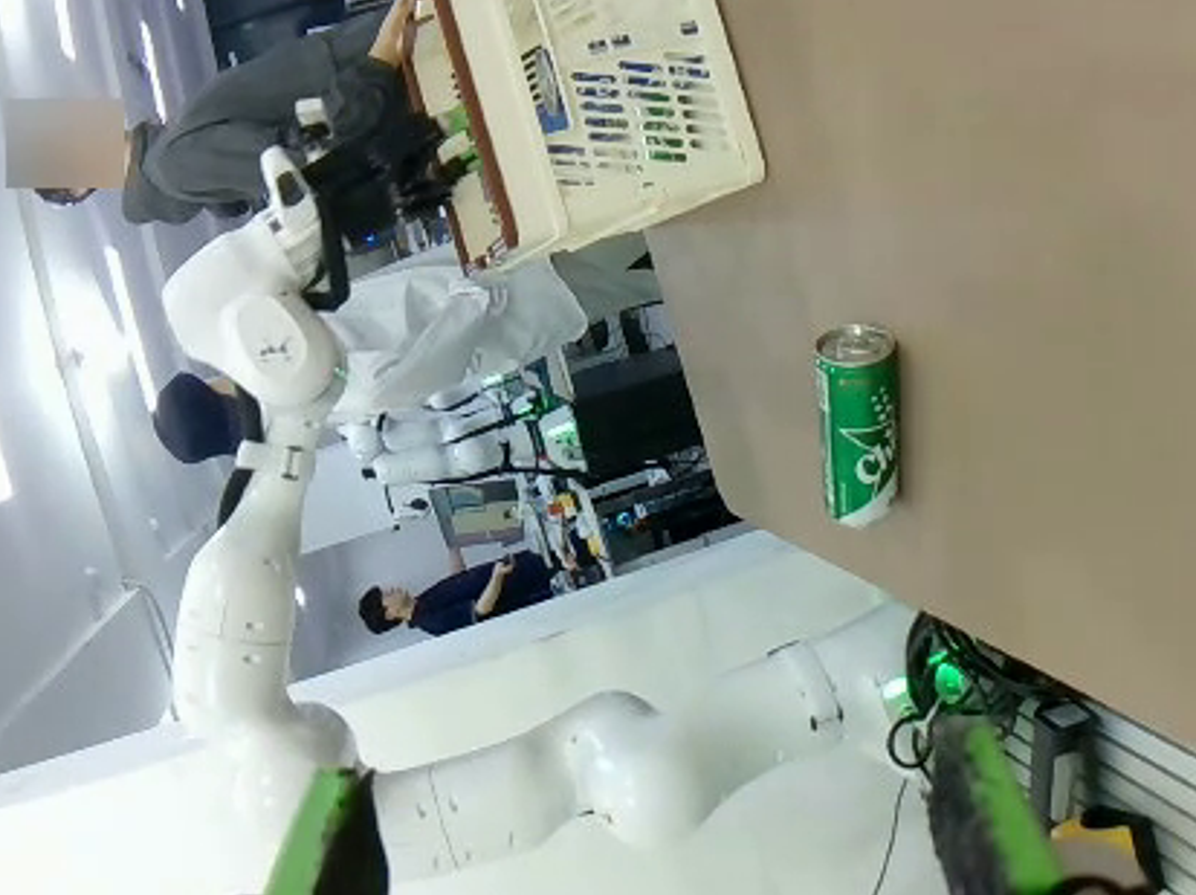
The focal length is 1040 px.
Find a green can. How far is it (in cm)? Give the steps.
Pixel: (858, 421)
Endpoints: (857, 325), (857, 525)
Size in the image = 525 - 325 = 200 px
Actual size: about 13.7 cm
Distance from the camera = focal length * actual size / size in the image = 1040 * 13.7 / 200 = 71.2 cm
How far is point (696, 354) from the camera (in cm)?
111.4
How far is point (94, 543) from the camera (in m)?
3.551
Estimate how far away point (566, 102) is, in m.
0.712
